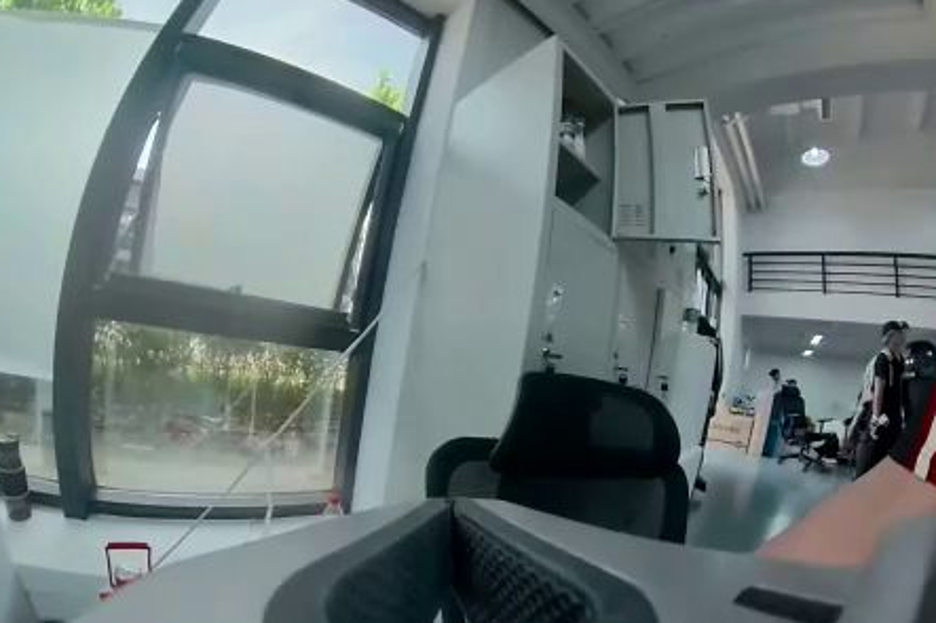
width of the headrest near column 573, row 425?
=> Something like 16.8 cm.
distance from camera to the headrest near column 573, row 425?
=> I'd estimate 49.7 cm.
